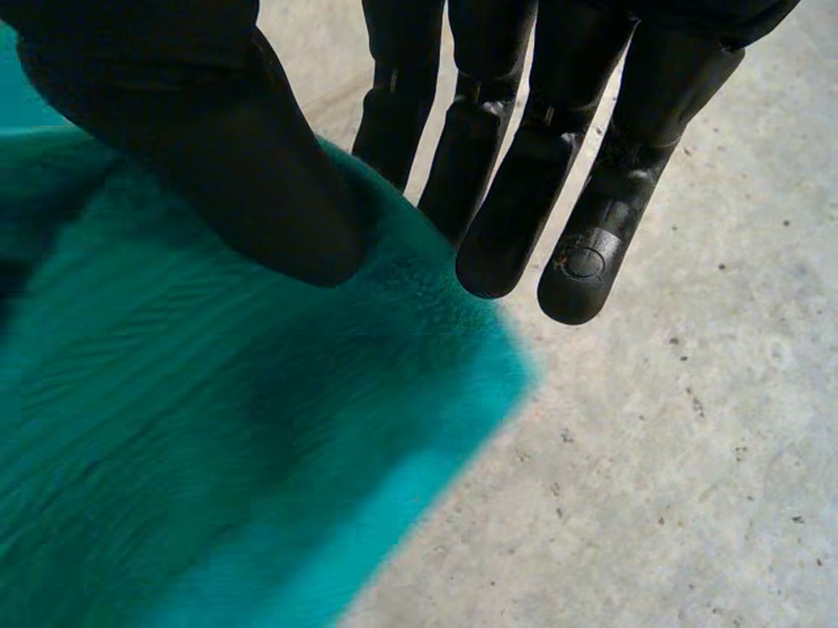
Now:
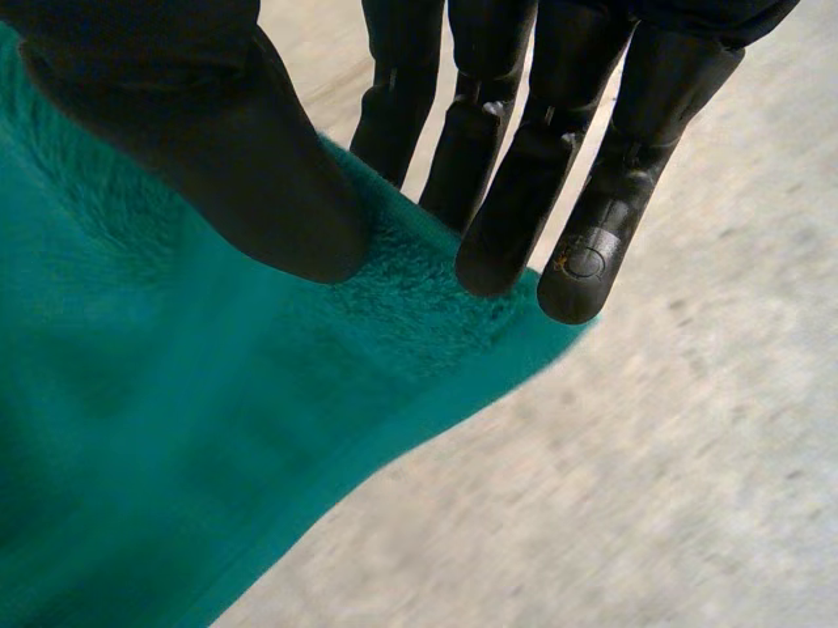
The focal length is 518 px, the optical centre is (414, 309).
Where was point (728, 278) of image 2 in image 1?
[726, 312]
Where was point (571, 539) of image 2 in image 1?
[572, 592]
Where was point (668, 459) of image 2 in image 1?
[670, 503]
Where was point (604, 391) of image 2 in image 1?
[604, 431]
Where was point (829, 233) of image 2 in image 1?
[822, 269]
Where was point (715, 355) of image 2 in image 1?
[715, 392]
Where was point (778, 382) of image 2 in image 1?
[778, 421]
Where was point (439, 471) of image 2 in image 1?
[432, 519]
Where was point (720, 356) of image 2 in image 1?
[720, 393]
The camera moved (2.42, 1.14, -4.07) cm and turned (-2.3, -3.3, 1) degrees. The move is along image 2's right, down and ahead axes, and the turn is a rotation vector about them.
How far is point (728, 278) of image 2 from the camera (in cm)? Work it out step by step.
Match in image 1: (726, 312)
Lens distortion: small
With the camera's turn undone = (726, 312) rotated by (2.3, 3.3, -1) degrees = (768, 285)
Parallax in x = 768 - 728 = 40 px
Pixels from centre = 768 - 414 = 354 px
Depth = (focal length × move right - pixels from centre × move ahead) / parallax = (518 × 2.42 - 354 × (-4.07)) / 40 = (1253.56 - (-1440.78)) / 40 = 2694.34 / 40 = 67.4 cm
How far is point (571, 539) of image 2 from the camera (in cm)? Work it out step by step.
Match in image 1: (572, 592)
Lens distortion: small
With the camera's turn undone = (572, 592) rotated by (2.3, 3.3, -1) degrees = (606, 568)
Parallax in x = 606 - 571 = 35 px
Pixels from centre = 606 - 414 = 192 px
Depth = (focal length × move right - pixels from centre × move ahead) / parallax = (518 × 2.42 - 192 × (-4.07)) / 35 = (1253.56 - (-781.44)) / 35 = 2035 / 35 = 58.1 cm
